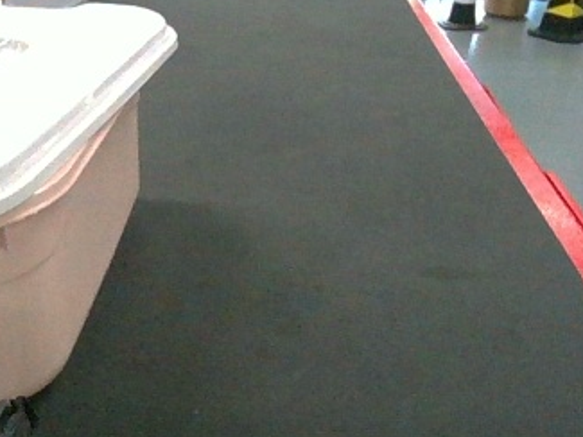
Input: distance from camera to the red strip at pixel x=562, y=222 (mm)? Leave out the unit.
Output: 636
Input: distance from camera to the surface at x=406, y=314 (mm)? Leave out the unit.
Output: 506
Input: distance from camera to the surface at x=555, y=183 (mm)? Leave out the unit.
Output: 698
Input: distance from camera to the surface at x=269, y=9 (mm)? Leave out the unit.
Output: 1334
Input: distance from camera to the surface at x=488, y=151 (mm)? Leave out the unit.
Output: 774
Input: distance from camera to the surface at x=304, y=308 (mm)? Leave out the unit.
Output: 508
